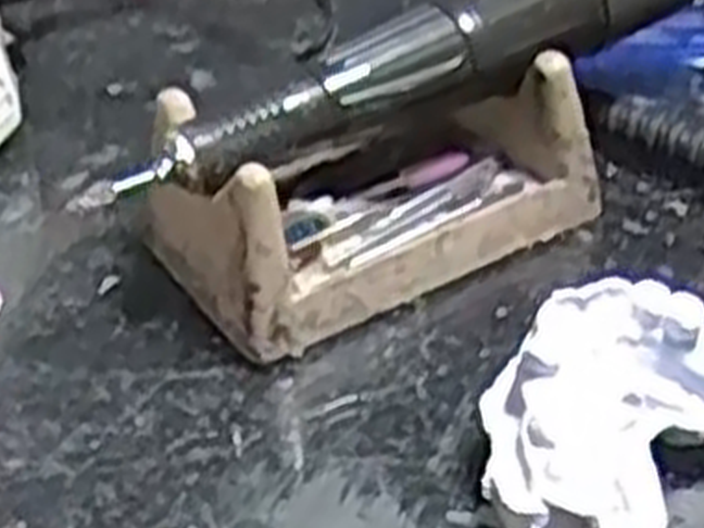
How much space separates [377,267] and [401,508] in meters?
0.065

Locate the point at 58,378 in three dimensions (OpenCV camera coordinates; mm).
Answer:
(-67, 26, 329)

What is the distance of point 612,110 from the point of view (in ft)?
1.257

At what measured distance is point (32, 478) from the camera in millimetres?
305

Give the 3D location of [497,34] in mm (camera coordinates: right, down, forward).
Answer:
(34, -54, 341)

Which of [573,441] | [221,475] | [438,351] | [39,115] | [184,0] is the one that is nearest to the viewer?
[573,441]

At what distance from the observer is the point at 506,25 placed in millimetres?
343

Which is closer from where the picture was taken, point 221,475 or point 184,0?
point 221,475

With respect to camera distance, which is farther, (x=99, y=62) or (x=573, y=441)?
(x=99, y=62)

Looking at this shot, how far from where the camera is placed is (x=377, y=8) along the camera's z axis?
472mm

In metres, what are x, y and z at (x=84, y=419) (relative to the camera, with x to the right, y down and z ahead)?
(-0.059, 0.034, 0.318)

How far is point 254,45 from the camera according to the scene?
449mm

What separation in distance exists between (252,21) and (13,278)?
13.6cm

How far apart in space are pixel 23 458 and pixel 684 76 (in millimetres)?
217

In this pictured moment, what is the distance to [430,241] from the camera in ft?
1.105

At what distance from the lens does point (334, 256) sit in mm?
344

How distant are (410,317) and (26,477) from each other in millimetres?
95

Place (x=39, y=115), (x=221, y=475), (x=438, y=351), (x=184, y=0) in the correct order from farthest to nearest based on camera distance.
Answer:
(x=184, y=0)
(x=39, y=115)
(x=438, y=351)
(x=221, y=475)

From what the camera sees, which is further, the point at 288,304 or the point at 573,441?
the point at 288,304

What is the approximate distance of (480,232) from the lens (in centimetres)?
34.5

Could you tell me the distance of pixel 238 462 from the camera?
30.3 cm

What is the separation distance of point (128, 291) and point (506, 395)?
108 millimetres

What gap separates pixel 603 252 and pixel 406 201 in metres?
0.050
